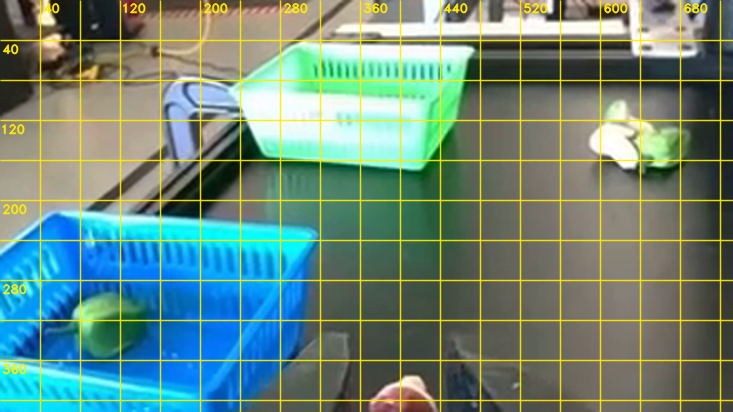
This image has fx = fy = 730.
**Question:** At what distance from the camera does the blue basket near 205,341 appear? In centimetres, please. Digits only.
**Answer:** 35.2

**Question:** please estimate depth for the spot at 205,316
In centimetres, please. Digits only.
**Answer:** 36.6

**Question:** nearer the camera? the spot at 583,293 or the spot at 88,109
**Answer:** spot at 583,293

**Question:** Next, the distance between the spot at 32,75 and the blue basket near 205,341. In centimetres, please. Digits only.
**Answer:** 394.6

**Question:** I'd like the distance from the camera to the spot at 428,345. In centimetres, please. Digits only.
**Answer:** 34.4

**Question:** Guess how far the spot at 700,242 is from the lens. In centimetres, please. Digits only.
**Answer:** 40.3

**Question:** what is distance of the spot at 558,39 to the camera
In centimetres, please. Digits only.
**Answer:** 69.6

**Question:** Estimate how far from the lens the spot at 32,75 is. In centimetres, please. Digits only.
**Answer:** 383.4

